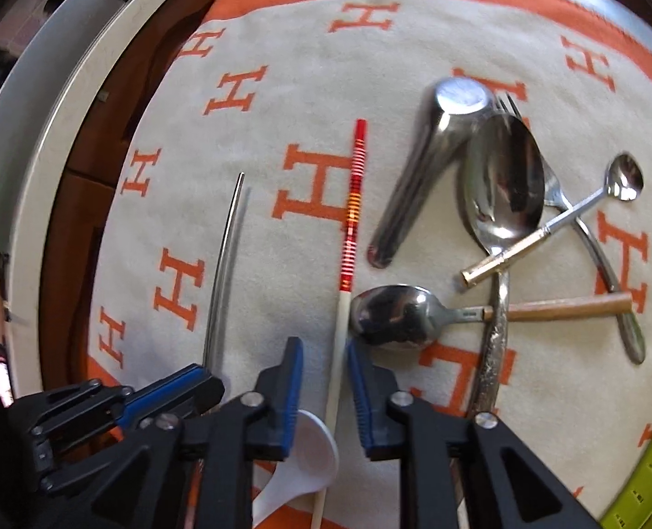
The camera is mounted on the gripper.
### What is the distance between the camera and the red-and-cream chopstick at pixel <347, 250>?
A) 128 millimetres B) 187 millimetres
A) 128 millimetres

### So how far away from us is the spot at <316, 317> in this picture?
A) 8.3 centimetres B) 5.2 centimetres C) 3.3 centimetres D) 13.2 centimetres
D) 13.2 centimetres

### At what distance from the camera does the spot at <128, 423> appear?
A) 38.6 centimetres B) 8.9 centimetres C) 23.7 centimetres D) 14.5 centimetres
B) 8.9 centimetres

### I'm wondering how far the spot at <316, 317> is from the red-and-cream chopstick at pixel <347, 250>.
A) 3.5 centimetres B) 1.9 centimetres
A) 3.5 centimetres

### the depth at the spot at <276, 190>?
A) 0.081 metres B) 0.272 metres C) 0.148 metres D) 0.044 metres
C) 0.148 metres

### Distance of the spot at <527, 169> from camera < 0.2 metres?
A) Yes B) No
A) Yes

